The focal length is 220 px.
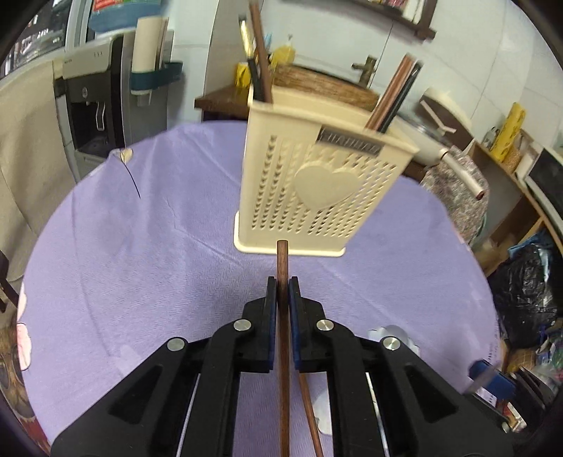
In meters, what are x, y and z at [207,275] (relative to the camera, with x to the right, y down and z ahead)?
(-0.072, 0.046, 0.198)

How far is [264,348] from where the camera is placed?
0.232 ft

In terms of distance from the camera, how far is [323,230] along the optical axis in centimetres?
21.7

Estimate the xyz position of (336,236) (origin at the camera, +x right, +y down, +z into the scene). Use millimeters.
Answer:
(59, 9, 227)

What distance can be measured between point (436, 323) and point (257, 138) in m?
0.293

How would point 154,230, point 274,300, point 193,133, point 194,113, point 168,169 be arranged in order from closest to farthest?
point 274,300 → point 154,230 → point 168,169 → point 193,133 → point 194,113

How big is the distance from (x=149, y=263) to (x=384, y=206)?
362 mm

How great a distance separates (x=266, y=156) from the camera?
5.76 inches

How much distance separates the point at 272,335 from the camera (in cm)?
7.8

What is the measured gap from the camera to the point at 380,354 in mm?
63

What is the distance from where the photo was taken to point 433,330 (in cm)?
19.9

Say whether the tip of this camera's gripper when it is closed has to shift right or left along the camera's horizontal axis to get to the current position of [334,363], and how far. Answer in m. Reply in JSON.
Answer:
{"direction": "right", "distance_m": 0.017}

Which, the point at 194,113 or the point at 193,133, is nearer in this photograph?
the point at 193,133

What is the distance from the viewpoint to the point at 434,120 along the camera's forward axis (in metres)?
0.541

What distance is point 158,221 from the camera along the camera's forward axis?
8.76 inches

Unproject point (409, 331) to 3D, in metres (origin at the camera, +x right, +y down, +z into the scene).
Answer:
(0.147, 0.120, 0.197)

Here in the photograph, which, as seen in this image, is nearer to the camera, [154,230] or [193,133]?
[154,230]

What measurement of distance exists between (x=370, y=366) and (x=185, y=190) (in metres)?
0.276

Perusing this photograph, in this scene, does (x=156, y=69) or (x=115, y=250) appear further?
(x=156, y=69)

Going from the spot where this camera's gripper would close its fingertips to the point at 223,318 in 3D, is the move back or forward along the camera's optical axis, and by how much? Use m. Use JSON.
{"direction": "forward", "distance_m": 0.044}

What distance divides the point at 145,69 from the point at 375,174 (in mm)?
615

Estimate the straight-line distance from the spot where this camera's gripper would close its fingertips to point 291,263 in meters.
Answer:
0.101

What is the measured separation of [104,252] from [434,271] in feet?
1.442

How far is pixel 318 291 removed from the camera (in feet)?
0.705

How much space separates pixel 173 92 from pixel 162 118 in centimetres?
11.1

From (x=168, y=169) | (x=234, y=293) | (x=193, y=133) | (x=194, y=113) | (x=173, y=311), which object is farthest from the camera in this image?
(x=194, y=113)

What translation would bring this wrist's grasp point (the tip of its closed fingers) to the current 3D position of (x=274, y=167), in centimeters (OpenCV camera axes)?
(-0.4, -7.8, 2.3)
